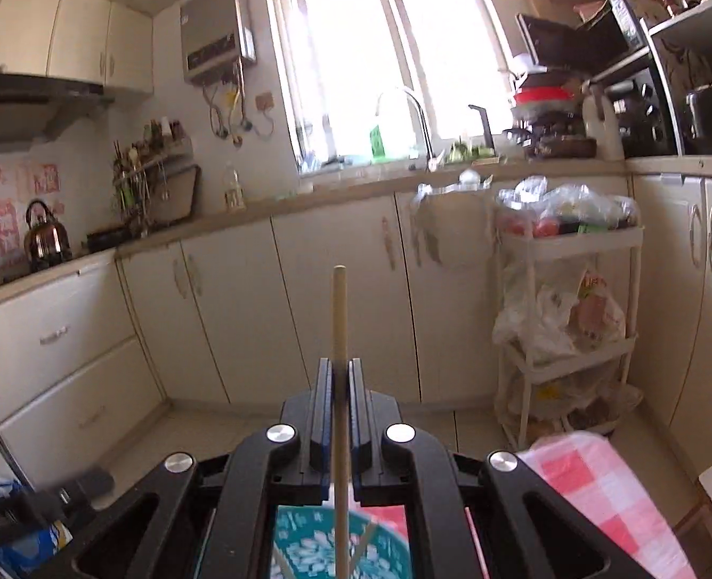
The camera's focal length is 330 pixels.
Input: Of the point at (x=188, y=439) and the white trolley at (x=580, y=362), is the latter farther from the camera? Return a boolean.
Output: false
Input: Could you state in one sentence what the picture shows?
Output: The picture shows a domestic kitchen seen from behind a black gripper that is holding a slender wooden stick upright.
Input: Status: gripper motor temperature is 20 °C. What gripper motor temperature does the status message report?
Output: 20 °C
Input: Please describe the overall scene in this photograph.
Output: The photograph shows a kitchen with pale cabinets running beneath a long countertop and a bright window above it. A kettle stands on the left, a white shelved trolley holding plastic bags stands on the right, and cookware is stacked on the counter. In the foreground, a dark gripper holds a thin wooden stick above a teal patterned item.
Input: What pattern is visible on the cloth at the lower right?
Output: A pink and white checked pattern
